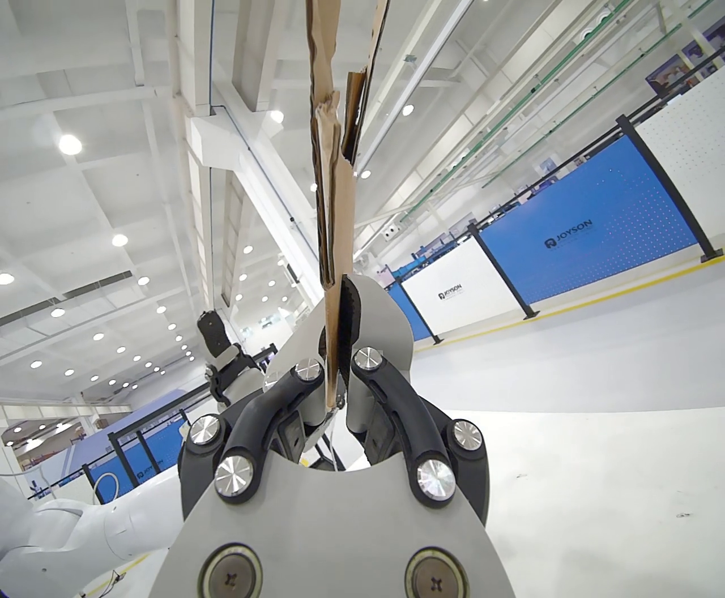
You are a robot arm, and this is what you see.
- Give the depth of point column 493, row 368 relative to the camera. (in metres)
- 2.25 m
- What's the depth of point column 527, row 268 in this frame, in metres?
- 2.78 m
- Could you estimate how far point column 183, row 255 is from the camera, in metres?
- 4.79 m
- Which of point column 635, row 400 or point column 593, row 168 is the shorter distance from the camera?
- point column 635, row 400
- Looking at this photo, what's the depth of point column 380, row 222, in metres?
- 5.79 m
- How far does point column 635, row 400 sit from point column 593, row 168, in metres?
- 1.99 m
